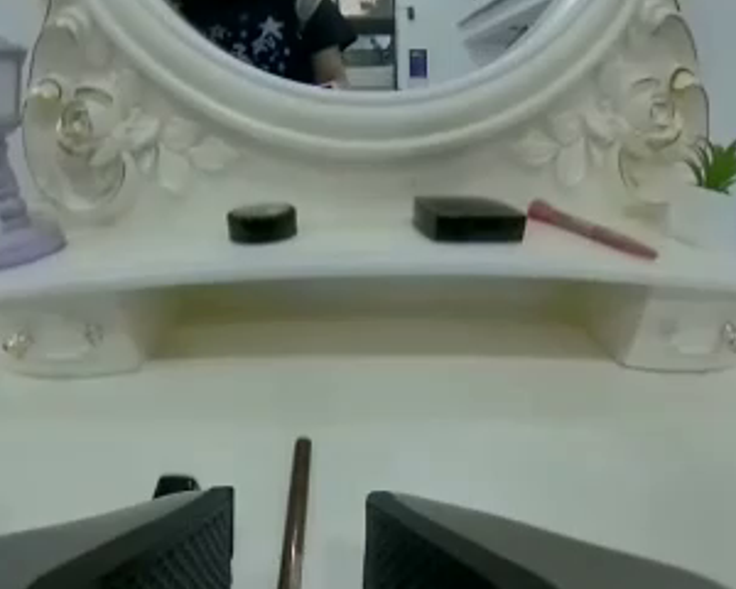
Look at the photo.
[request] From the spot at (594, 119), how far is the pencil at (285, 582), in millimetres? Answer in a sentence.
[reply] The spot at (594, 119) and the pencil at (285, 582) sit about 391 millimeters from each other.
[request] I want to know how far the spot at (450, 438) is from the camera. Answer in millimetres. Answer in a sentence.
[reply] The distance between the lens and the spot at (450, 438) is 209 millimeters.
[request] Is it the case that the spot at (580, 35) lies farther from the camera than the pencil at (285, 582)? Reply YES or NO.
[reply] YES
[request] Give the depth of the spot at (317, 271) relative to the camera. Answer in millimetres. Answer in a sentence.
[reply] The z-distance from the camera to the spot at (317, 271) is 216 millimeters.
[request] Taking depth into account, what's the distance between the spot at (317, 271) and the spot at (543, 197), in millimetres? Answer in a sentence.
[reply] As the crow flies, the spot at (317, 271) to the spot at (543, 197) is 226 millimeters.
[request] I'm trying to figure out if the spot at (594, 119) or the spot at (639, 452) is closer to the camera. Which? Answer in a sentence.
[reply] Comparing the spot at (594, 119) with the spot at (639, 452), the nearer to the camera is the spot at (639, 452).
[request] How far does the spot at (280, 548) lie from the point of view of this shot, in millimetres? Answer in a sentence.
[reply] Looking through the camera, the spot at (280, 548) is about 144 millimeters away.
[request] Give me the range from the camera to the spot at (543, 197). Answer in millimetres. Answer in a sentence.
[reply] The spot at (543, 197) lies at roughly 320 millimeters from the camera.
